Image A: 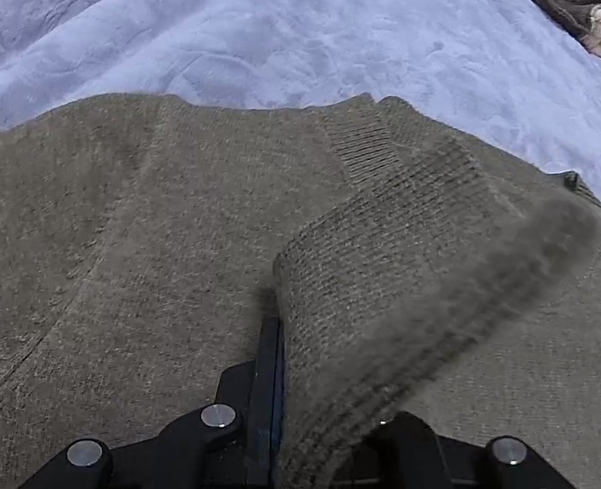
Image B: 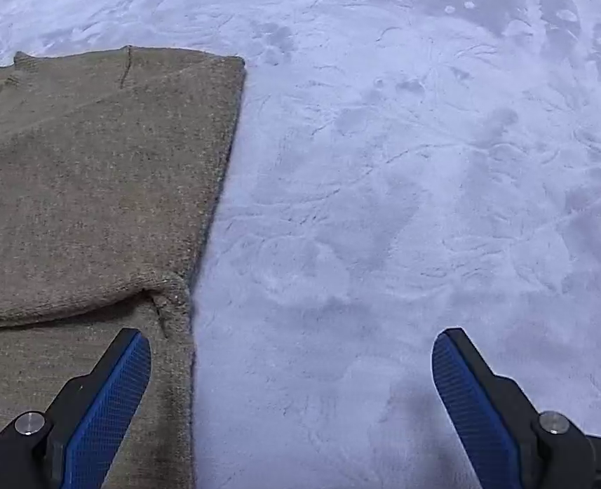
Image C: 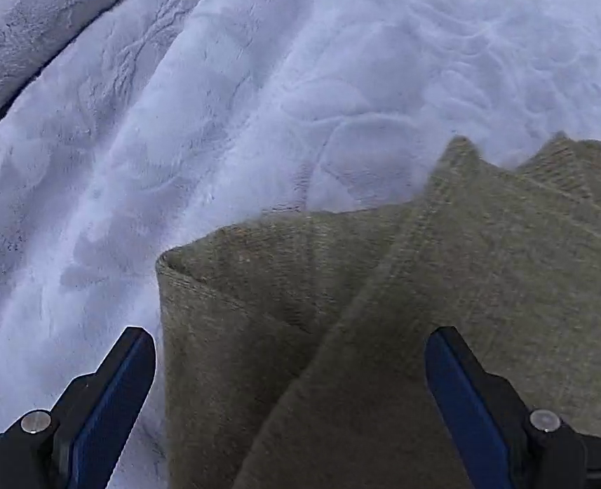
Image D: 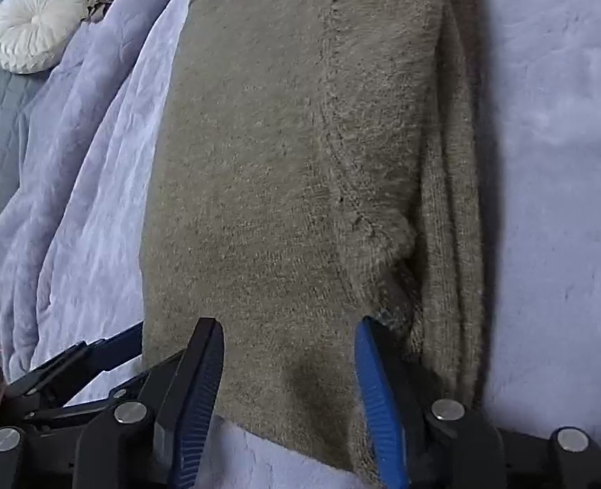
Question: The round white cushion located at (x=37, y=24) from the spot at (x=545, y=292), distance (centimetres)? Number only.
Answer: 149.2

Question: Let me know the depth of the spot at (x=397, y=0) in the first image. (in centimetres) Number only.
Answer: 27.6

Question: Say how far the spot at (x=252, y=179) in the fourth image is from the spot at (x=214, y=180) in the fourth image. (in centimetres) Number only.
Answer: 3.0

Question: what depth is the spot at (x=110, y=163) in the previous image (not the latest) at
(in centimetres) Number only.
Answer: 17.9

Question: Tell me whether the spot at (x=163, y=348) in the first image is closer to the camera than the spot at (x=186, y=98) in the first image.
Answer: yes

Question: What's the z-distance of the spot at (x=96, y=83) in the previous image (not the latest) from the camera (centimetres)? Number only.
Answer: 18.9

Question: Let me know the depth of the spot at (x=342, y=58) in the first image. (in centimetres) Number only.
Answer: 22.8

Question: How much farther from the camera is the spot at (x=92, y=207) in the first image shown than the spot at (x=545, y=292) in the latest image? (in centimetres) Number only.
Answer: 5.3

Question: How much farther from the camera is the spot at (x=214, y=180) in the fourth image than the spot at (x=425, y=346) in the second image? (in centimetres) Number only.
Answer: 3.6

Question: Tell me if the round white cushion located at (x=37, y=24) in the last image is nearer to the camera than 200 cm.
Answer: yes

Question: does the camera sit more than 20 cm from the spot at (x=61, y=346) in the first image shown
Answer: no

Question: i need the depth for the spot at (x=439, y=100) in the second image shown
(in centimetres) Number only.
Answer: 23.2

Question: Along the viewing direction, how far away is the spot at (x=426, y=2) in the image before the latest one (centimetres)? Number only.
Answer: 15.4

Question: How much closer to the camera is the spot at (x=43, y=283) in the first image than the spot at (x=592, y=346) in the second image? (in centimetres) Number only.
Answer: 2.6

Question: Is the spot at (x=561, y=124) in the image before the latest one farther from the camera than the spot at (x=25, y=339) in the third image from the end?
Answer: no

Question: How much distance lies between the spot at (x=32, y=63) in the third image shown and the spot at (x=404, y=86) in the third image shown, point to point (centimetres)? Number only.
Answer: 18.6

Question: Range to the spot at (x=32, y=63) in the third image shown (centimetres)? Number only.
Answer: 18.0

